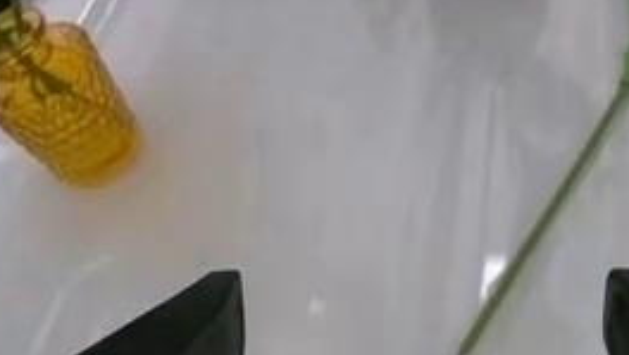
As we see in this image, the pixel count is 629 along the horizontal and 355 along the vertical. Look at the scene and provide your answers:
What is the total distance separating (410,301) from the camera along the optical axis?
368 millimetres

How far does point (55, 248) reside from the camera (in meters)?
0.466

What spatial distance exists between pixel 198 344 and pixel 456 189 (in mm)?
326

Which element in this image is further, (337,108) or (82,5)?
(82,5)

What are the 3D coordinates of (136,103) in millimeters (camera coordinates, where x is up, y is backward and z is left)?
(49, -525, 119)

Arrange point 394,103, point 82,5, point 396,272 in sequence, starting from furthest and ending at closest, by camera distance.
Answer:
point 82,5 → point 394,103 → point 396,272

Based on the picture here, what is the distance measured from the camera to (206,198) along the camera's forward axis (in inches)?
17.83

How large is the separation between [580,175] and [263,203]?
0.171 metres

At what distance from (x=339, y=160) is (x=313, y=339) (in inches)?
4.36

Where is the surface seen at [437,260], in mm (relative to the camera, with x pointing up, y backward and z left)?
(-41, -378, -61)

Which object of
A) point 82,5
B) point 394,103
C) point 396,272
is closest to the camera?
point 396,272

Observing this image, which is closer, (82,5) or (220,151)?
(220,151)

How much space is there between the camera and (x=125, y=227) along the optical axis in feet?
1.507

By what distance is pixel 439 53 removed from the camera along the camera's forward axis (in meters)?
0.465

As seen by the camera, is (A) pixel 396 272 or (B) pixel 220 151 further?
(B) pixel 220 151

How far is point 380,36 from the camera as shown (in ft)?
1.609

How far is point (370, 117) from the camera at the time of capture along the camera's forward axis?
45.1cm

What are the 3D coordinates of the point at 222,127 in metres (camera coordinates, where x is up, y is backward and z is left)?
(0.031, -0.486, 0.057)

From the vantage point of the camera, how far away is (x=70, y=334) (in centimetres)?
42.3

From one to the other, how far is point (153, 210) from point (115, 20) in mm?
201

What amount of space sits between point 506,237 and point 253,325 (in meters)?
0.133

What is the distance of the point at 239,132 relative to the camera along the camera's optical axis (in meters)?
0.478

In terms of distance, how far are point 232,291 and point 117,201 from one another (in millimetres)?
388
